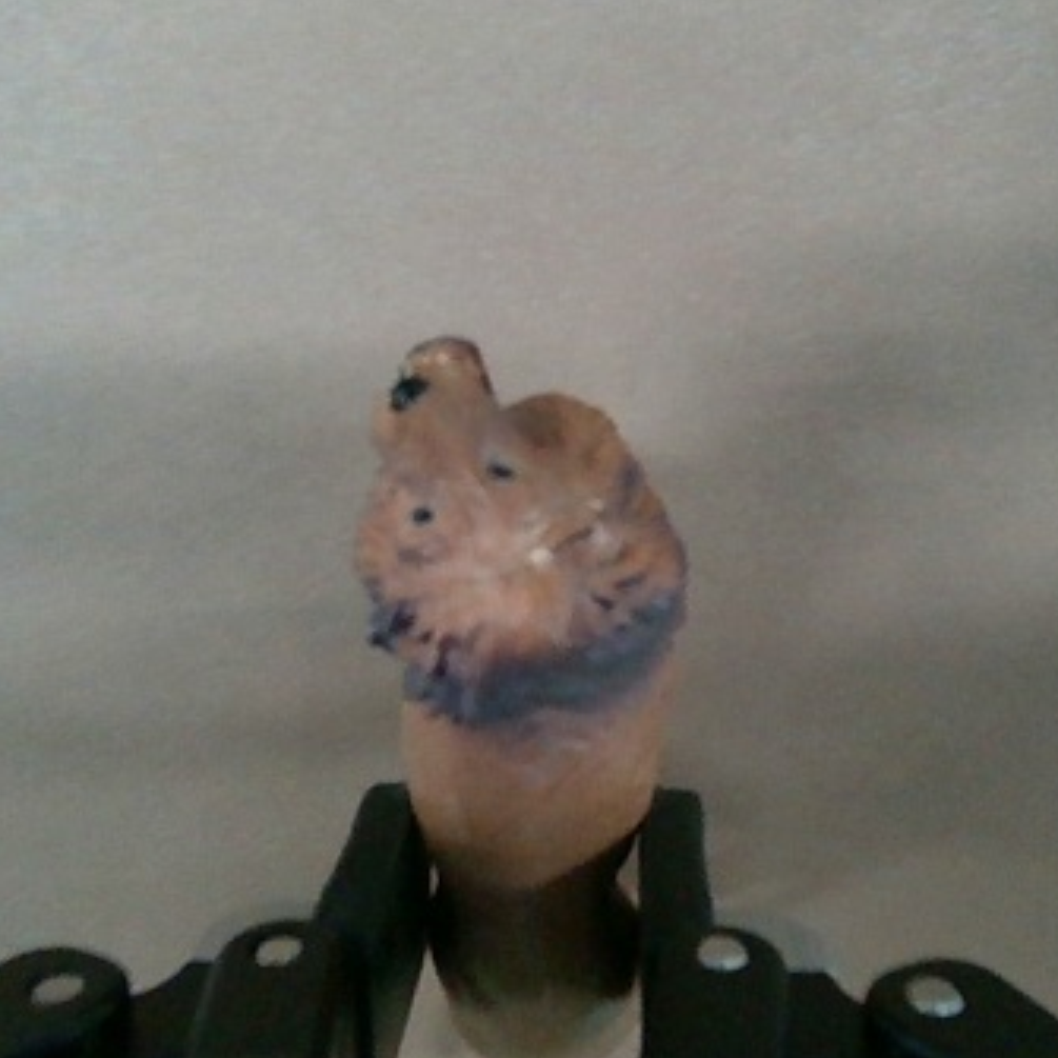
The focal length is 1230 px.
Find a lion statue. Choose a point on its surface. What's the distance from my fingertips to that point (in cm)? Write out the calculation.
Where the fingertips would meet: at (533, 912), depth ≈ 16.4 cm
Lion statue: at (522, 630), depth ≈ 10.9 cm
Forward = object depth - fingertip depth = 10.9 - 16.4 = -5.5 cm
Right of the fingertips ≈ 0.3 cm
Down from the fingertips ≈ -4.6 cm
Straight-line distance = √(forward² + right² + down²) = √((-5.5)² + 0.3² + (-4.6)²) = 7.2 cm
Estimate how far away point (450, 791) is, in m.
0.127
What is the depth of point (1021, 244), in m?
0.191
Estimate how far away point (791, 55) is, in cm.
18.4
